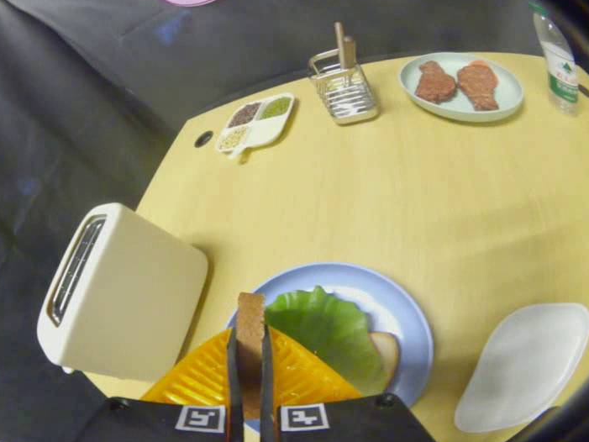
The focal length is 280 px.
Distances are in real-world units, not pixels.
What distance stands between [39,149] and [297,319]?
0.807 metres

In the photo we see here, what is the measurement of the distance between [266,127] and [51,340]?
488 millimetres

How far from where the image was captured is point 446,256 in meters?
0.243

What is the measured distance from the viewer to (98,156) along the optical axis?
652 mm

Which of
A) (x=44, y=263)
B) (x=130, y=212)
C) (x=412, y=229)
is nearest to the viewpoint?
(x=130, y=212)

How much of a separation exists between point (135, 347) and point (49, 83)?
85.2cm

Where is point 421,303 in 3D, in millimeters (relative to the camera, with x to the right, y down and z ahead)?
(123, 87, 232)

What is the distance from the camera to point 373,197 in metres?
0.317

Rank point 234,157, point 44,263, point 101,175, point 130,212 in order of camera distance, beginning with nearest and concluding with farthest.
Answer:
point 130,212, point 234,157, point 44,263, point 101,175

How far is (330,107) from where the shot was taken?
386mm

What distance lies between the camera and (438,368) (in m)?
0.190

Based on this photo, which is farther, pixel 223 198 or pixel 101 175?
pixel 101 175

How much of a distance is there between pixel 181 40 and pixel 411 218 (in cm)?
70.0

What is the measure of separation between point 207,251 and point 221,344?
29.4 cm

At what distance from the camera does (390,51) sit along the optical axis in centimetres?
50.7

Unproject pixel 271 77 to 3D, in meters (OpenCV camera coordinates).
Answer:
(-0.046, -0.441, 0.648)

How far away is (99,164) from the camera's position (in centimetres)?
65.7

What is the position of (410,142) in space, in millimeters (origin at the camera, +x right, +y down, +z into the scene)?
(158, -119, 333)

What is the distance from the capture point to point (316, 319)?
0.753 ft

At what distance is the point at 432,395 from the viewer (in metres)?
0.176

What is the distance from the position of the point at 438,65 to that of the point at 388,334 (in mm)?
480

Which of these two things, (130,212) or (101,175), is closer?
(130,212)

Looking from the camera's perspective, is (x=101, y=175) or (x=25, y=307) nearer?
(x=25, y=307)
